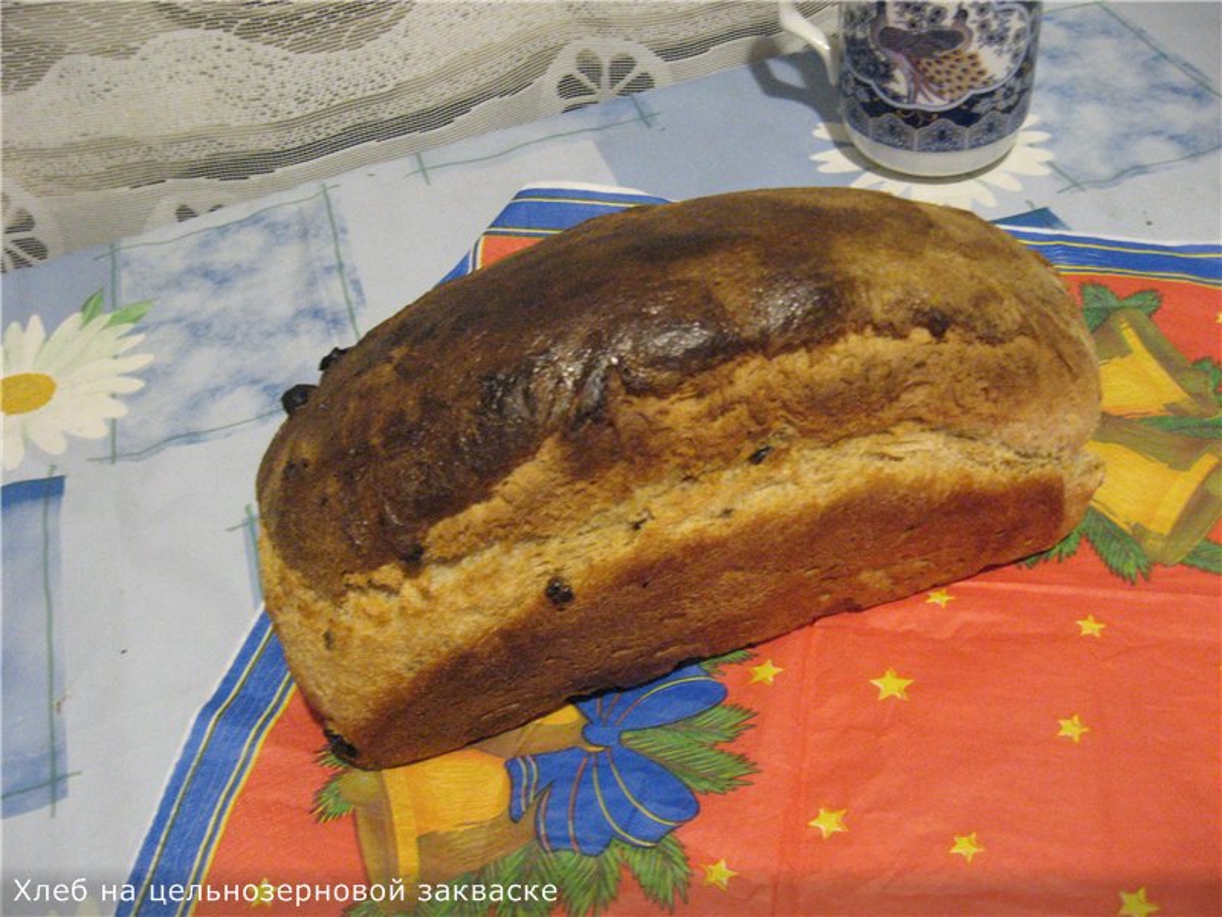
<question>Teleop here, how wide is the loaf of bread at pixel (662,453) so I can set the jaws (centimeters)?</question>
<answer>13 centimeters.</answer>
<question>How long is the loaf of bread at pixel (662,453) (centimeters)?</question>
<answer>26 centimeters.</answer>
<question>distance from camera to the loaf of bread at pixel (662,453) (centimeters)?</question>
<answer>48 centimeters.</answer>
